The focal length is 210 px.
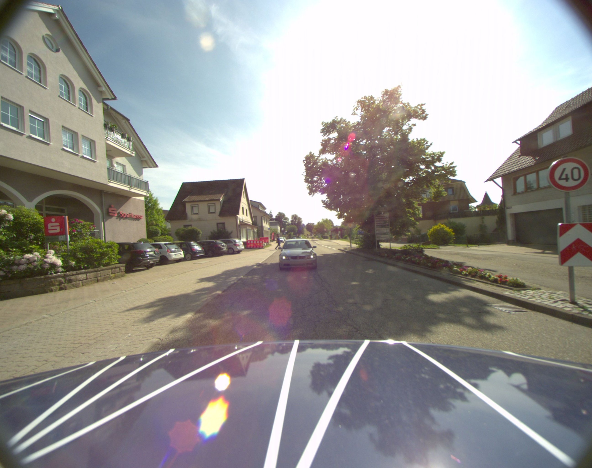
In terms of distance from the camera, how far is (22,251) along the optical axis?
22.7 feet

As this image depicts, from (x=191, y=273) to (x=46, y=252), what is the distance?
510 cm

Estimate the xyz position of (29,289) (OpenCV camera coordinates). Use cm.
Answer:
(-804, 159, 624)

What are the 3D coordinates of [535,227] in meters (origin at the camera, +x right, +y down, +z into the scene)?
(17.18, -0.67, 14.99)

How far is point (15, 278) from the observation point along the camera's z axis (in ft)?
19.9

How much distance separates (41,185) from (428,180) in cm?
2234

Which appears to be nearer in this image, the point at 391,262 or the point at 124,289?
the point at 124,289

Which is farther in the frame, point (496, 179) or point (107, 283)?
point (496, 179)

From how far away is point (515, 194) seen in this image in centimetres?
1621

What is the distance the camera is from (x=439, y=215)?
1452 inches

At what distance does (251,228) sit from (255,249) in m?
5.64

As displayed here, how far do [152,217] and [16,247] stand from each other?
37.4m

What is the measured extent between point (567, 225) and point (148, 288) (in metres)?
22.5

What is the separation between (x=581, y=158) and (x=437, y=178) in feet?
25.1

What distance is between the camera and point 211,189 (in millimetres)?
31548

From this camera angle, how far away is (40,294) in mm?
6404

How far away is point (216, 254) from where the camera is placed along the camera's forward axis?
60.1ft

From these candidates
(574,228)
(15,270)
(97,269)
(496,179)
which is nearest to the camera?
(15,270)

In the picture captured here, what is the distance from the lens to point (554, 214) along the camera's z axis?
1348 centimetres

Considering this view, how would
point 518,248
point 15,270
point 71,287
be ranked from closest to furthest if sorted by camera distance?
1. point 15,270
2. point 71,287
3. point 518,248

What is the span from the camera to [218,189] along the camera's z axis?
3143cm

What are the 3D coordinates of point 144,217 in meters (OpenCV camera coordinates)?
(-13.88, -1.74, 18.93)
